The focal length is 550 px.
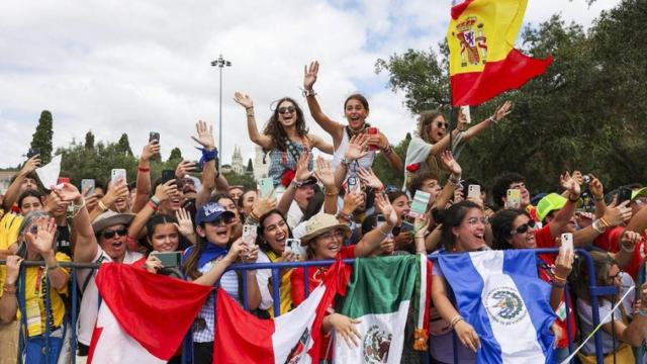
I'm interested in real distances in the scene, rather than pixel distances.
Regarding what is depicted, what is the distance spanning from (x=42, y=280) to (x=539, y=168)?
78.9 feet

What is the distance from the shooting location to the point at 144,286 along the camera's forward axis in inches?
150

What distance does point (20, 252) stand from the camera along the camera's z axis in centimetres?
472

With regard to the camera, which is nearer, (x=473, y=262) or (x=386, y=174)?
(x=473, y=262)

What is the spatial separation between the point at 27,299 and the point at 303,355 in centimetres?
240

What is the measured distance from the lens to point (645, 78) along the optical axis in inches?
701

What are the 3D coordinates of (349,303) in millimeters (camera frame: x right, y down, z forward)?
(179, 847, 3844)

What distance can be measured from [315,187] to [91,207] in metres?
2.20

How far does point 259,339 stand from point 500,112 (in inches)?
162

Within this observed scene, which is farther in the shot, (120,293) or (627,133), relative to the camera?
(627,133)

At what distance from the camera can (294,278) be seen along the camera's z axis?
3957 millimetres

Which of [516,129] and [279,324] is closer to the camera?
[279,324]

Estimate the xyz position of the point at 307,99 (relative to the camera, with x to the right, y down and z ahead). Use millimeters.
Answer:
(-173, -908, 6098)

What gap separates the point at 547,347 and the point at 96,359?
3022mm

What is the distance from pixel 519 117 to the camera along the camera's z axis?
22.6 m

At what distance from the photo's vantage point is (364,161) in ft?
19.9

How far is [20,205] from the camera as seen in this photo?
6.19 metres

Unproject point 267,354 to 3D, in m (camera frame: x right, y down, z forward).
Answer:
(-0.38, 1.16, 3.72)

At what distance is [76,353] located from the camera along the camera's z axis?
4.50m

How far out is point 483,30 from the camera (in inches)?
243

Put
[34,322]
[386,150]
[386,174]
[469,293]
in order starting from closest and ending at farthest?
[469,293], [34,322], [386,150], [386,174]

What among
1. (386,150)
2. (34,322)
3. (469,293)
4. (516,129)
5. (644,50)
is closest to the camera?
(469,293)

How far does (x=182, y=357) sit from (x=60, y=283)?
1.10m
